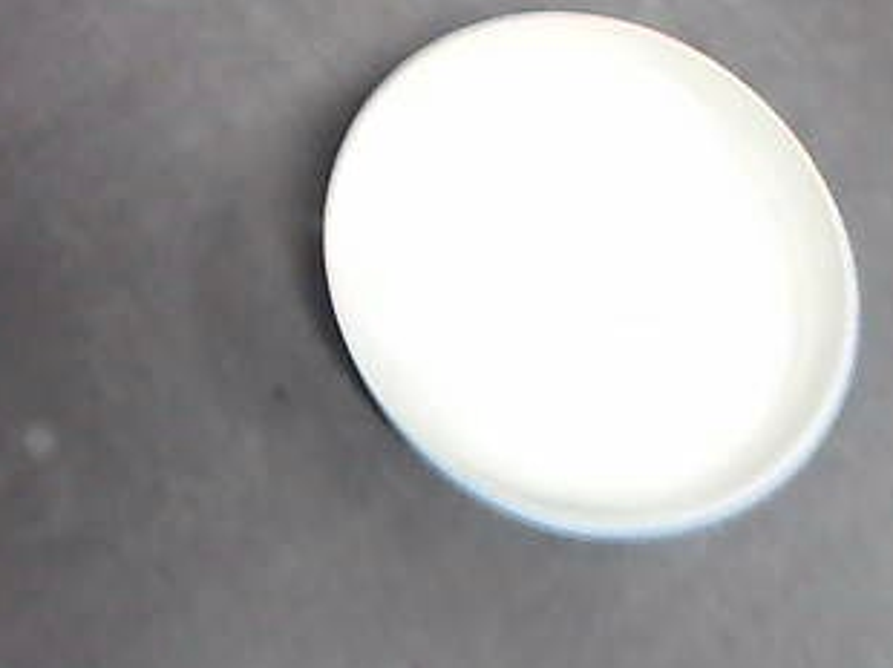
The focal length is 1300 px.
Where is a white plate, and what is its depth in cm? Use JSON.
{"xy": [591, 269], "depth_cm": 50.5}
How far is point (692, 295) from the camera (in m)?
0.512
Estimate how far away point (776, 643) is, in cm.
48.9
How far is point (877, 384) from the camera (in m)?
0.530
